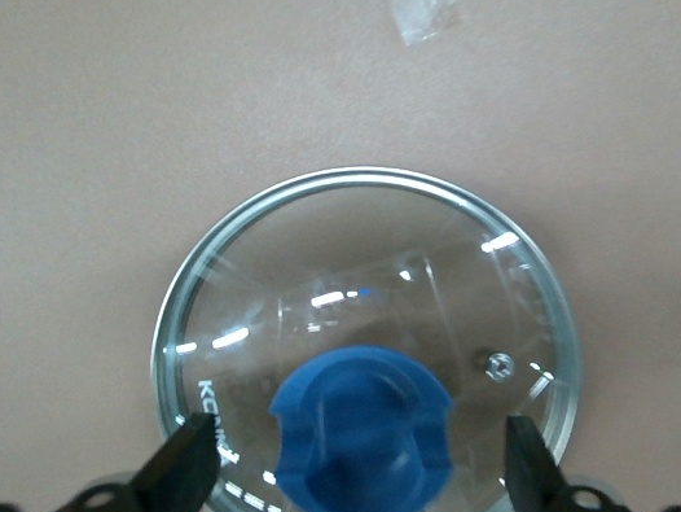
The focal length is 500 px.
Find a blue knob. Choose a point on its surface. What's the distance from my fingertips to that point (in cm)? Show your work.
Where the fingertips would meet: at (363, 426), depth ≈ 16.4 cm
Blue knob: at (363, 437), depth ≈ 16.1 cm
Forward = object depth - fingertip depth = 16.1 - 16.4 = -0.3 cm
Right of the fingertips ≈ 0.0 cm
Down from the fingertips ≈ 0.2 cm
Total distance = √(forward² + right² + down²) = √((-0.3)² + 0.0² + 0.2²) = 0.4 cm
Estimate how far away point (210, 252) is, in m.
0.193
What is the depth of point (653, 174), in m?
0.197
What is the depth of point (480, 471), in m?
0.208
